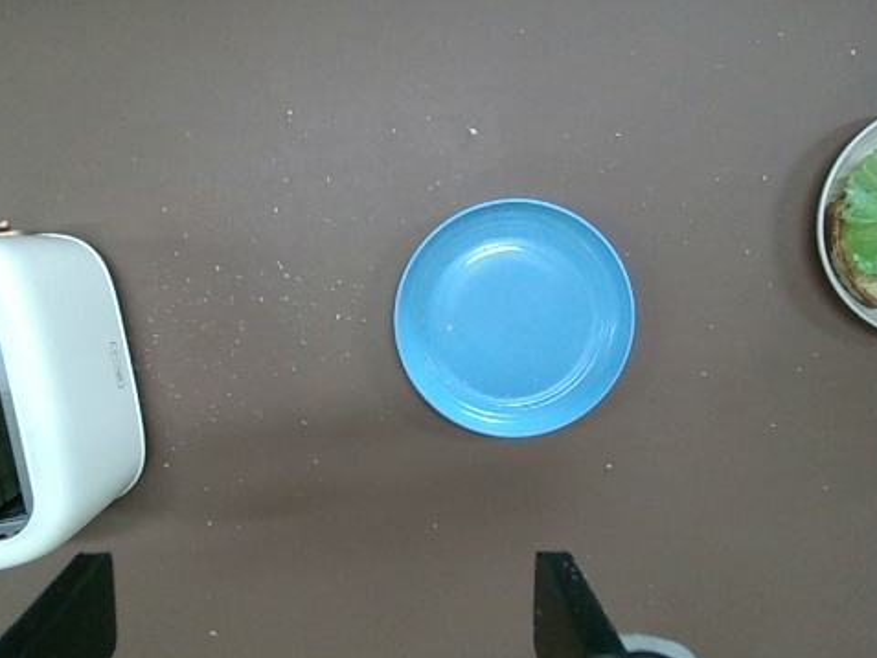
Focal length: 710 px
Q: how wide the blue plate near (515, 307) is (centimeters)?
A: 19.7 centimeters
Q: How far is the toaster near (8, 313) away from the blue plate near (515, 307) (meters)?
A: 0.383 meters
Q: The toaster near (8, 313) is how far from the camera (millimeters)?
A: 452 millimeters
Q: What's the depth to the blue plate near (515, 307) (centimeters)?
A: 60.1 centimeters
